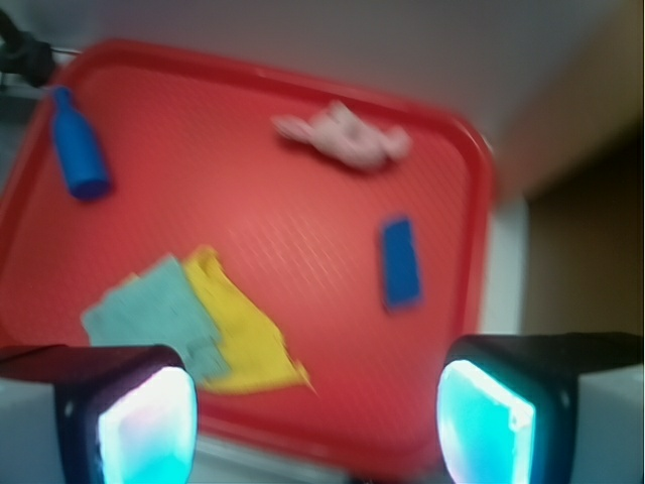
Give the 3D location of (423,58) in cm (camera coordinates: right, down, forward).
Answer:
(10.0, -16.0, 27.4)

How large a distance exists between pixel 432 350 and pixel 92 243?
0.996 ft

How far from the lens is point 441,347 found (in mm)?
275

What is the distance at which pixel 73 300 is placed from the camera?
0.877ft

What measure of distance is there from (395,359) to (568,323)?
0.443 feet

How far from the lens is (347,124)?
278 millimetres

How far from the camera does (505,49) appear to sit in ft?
0.806

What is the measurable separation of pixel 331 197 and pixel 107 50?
0.879 feet

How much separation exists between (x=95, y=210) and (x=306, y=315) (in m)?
0.207

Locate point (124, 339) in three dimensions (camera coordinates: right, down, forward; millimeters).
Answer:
(-137, 69, 244)

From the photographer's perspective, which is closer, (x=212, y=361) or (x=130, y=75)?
(x=212, y=361)

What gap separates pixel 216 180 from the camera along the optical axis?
0.295 metres

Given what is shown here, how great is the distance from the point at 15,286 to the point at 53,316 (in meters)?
0.046

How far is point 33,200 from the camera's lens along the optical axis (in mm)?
284

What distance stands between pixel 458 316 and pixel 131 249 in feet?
0.929

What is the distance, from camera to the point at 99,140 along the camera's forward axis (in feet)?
0.984

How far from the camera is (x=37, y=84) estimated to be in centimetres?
30.9

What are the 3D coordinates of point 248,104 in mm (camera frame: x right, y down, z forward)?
(-55, -135, 313)

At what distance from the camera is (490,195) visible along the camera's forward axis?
0.297 m
